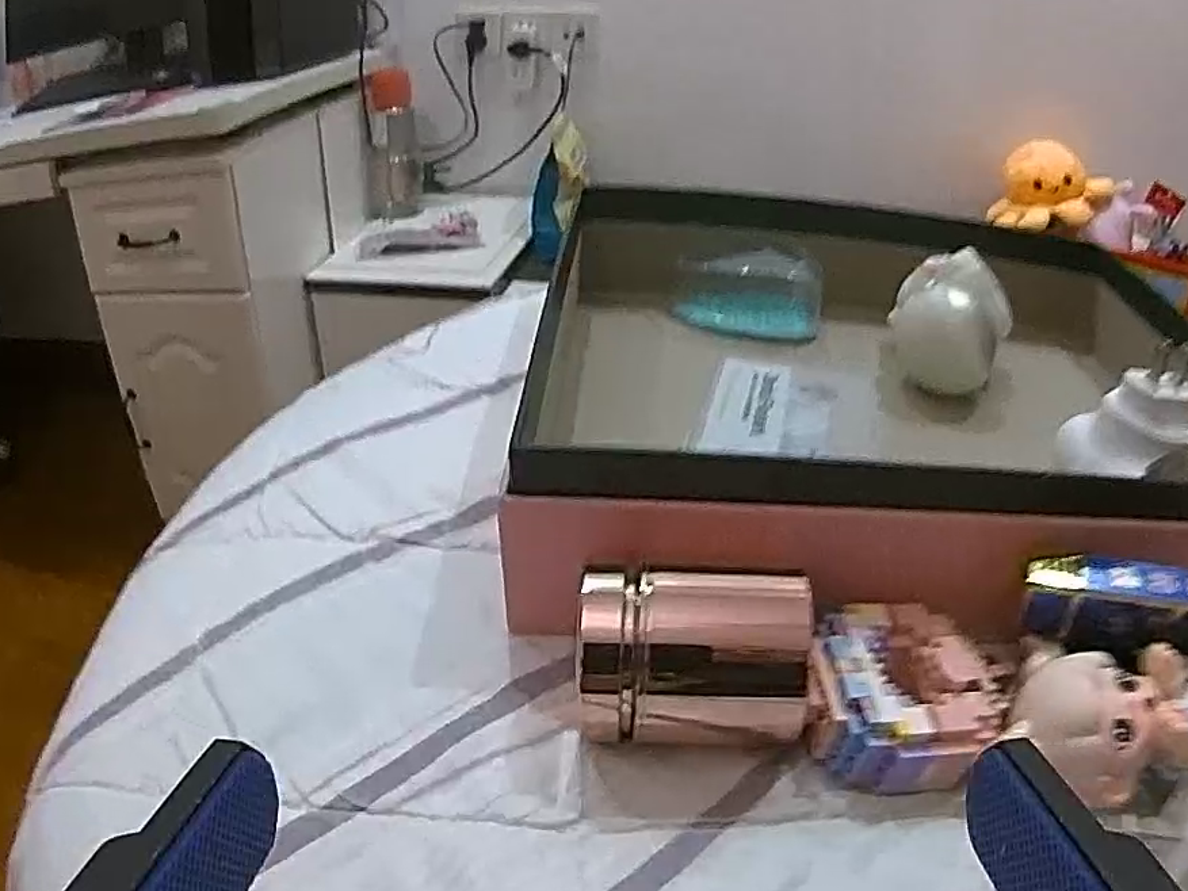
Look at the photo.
Operator: Based on the photo, is the rose-gold canister too wide to grip with fingers that open to 0.03 metres?
Robot: yep
Operator: The rose-gold canister doesn't move. Which way, right or left, does the white figurine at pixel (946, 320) need to travel in the image to reach it?
Robot: left
Operator: If a person carried the rose-gold canister to the white figurine, would they be moving it farther from the camera or closer to the camera?
Robot: farther
